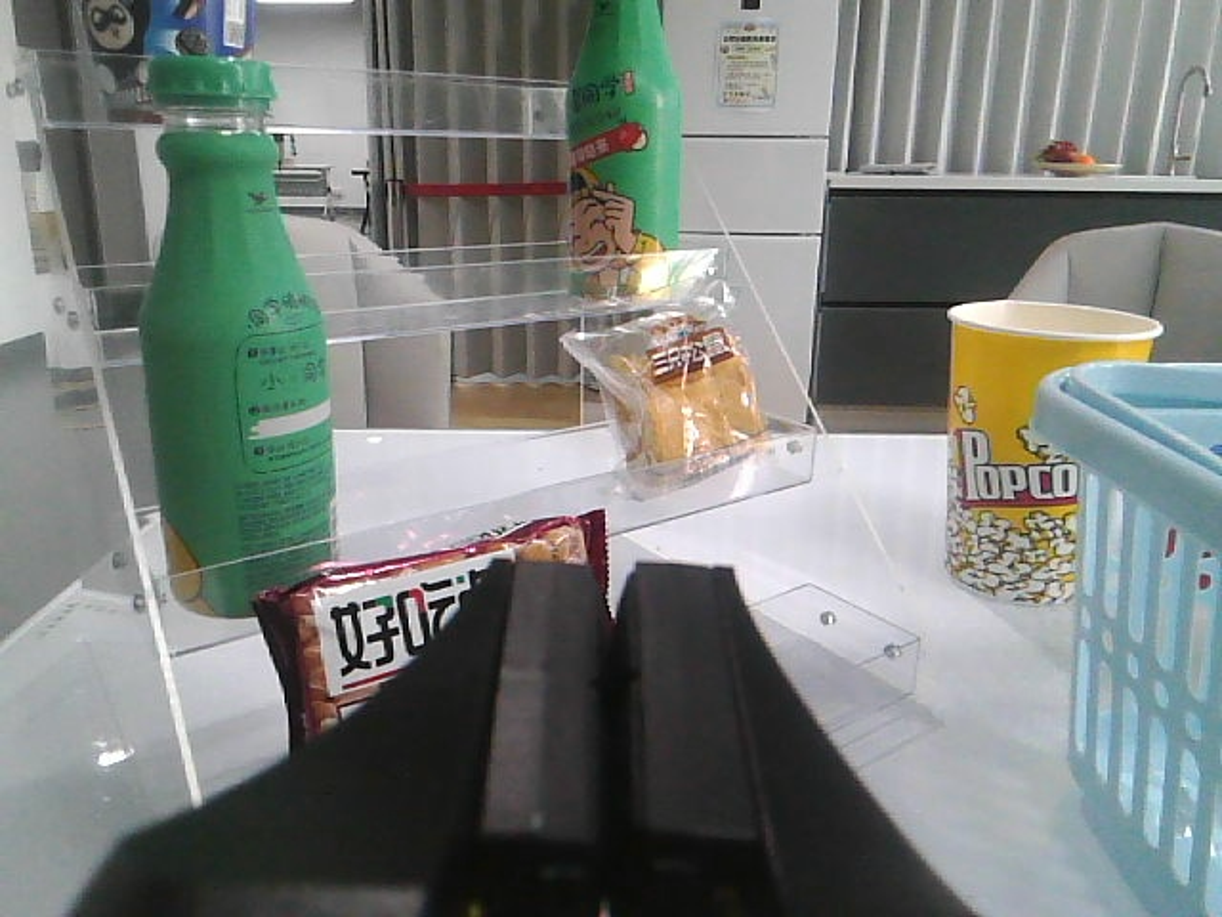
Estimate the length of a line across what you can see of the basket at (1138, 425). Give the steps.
Actual size ≈ 20.7 cm
Edges: (1127, 363), (1127, 877)
Size in pixels = 877 - 363 = 514 px
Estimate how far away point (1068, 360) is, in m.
0.54
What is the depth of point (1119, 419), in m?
0.34
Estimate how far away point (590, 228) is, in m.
0.52
